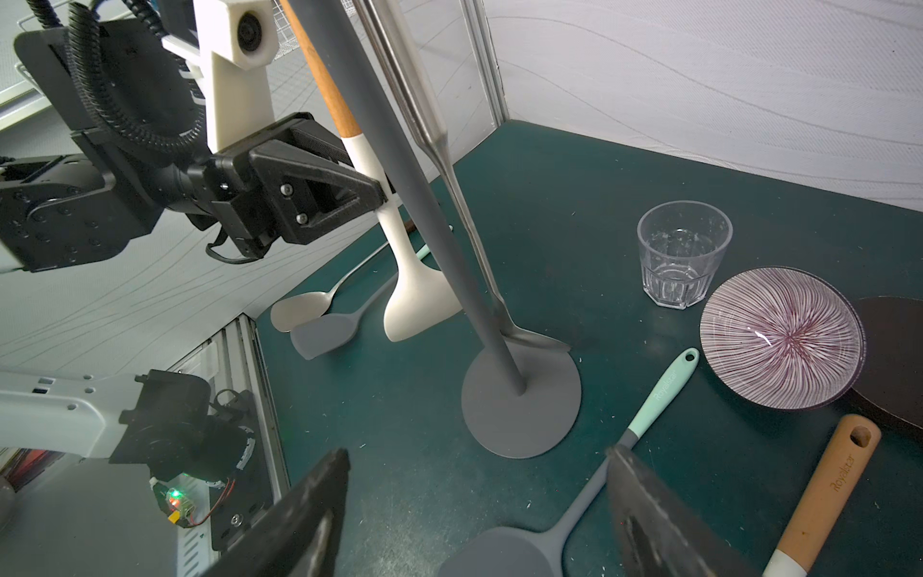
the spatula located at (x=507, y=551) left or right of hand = right
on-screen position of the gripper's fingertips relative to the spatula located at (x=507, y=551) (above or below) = above
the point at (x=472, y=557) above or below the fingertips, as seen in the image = below
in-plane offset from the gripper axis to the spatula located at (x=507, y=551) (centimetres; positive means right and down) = [3.0, 24.6]
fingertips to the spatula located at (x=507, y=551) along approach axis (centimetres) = 9.8
